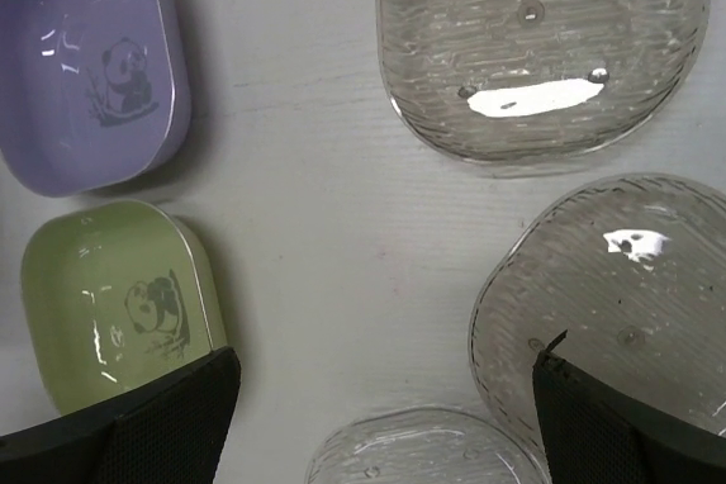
**Question:** How far am I from the purple plate seen at 95,82, measured at the fingertips? Use mm.
**Answer:** 306

